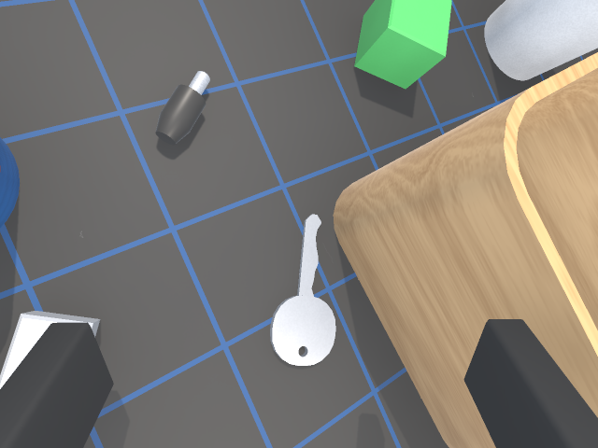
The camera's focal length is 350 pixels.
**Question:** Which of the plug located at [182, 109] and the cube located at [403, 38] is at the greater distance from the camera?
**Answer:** cube

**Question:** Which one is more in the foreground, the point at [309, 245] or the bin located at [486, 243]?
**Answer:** bin located at [486, 243]

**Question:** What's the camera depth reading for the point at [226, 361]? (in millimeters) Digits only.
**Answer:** 131

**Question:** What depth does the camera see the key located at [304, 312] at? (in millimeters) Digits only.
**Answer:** 142

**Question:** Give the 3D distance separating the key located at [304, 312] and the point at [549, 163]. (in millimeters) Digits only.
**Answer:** 130

